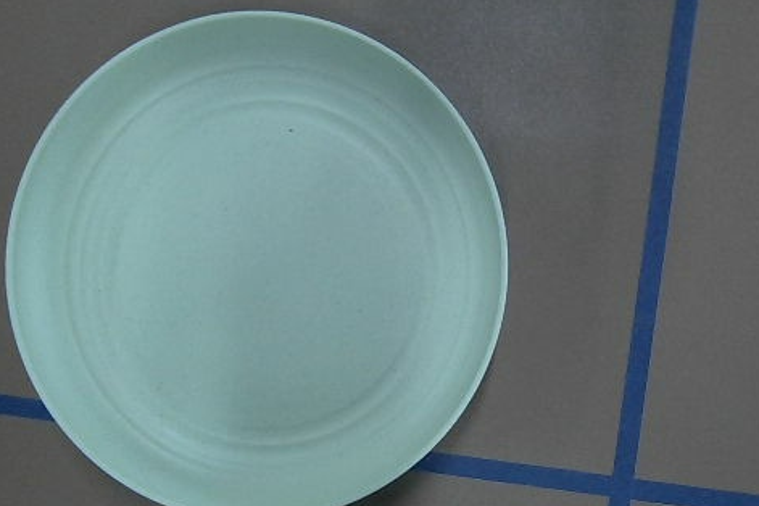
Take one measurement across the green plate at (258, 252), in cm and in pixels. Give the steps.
True size ~ 23.0 cm
Opposite edges: (7, 265), (506, 265)
Size in pixels = 506 - 7 = 499 px
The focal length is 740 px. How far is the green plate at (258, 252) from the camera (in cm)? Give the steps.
Depth = focal length * true size / size in pixels = 740 * 23.0 / 499 = 34.1 cm
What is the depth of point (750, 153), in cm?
34.9
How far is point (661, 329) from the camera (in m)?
0.353
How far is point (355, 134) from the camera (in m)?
0.355
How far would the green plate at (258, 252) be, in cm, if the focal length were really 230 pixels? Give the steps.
Depth = focal length * true size / size in pixels = 230 * 23.0 / 499 = 10.6 cm
